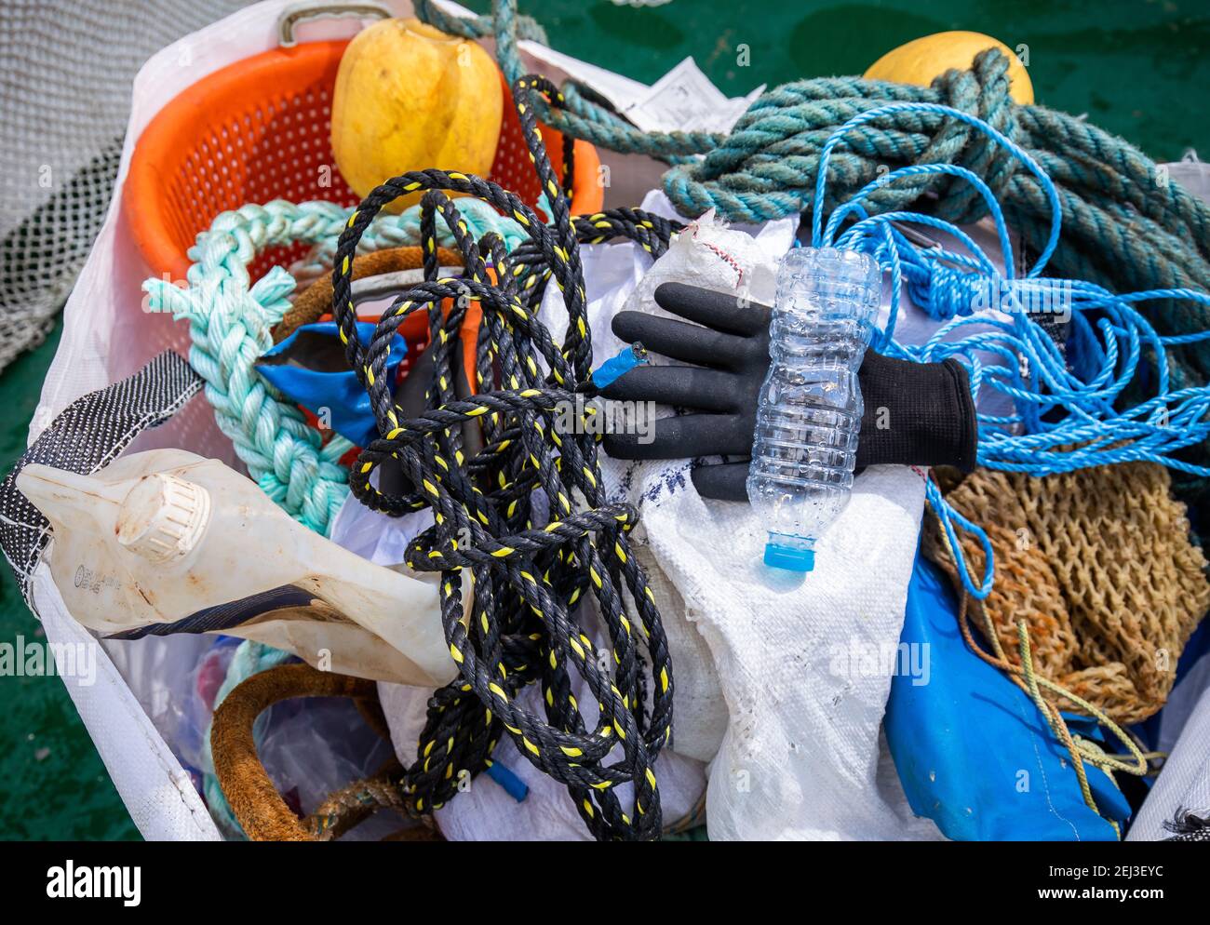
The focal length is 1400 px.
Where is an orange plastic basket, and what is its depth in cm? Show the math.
Location: (278, 156)
Edges: (133, 164), (591, 145)
Size in pixels = √((591 − 133)² + (164 − 145)²) = 458 px
True size ≈ 40.7 cm
Distance = focal length × true size ÷ size in pixels = 1400 × 40.7 ÷ 458 = 124.4 cm
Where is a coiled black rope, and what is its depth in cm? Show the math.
Location: (520, 498)
Edges: (515, 87), (599, 837)
Size in pixels = √((599 − 515)² + (837 − 87)²) = 755 px
True size ≈ 47.2 cm
Distance = focal length × true size ÷ size in pixels = 1400 × 47.2 ÷ 755 = 87.5 cm
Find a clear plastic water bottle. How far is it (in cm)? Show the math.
Location: (811, 398)
Edges: (786, 568), (833, 248)
Size in pixels = √((833 − 786)² + (568 − 248)²) = 323 px
True size ≈ 21.0 cm
Distance = focal length × true size ÷ size in pixels = 1400 × 21.0 ÷ 323 = 91.0 cm
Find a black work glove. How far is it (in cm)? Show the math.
Location: (739, 374)
Edges: (620, 378), (975, 424)
Size in pixels = √((975 − 620)² + (424 − 378)²) = 358 px
True size ≈ 23.7 cm
Distance = focal length × true size ÷ size in pixels = 1400 × 23.7 ÷ 358 = 92.7 cm
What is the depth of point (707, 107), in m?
1.401
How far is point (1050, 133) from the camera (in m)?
1.073
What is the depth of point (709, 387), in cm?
91.6
